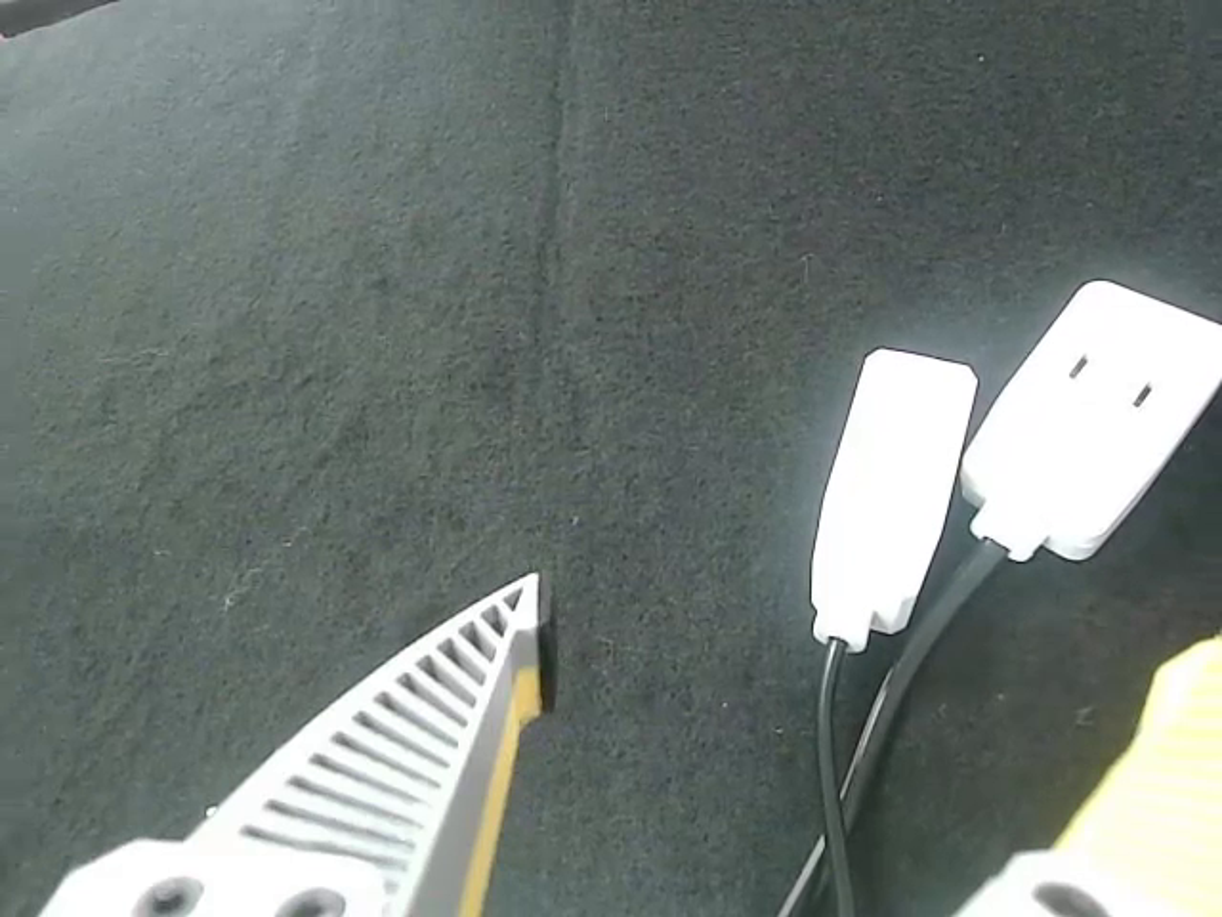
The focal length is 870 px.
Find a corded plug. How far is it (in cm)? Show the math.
Position in the image: (1114, 386)
Edges: (1001, 543), (1171, 305)
Apparent size = sqrt((1171 - 1001)**2 + (543 - 305)**2) = 292 px
True size ~ 5.7 cm
Depth = focal length * true size / apparent size = 870 * 5.7 / 292 = 17.0 cm
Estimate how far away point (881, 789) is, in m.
0.163
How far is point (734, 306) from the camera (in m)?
0.227
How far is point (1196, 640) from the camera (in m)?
0.161
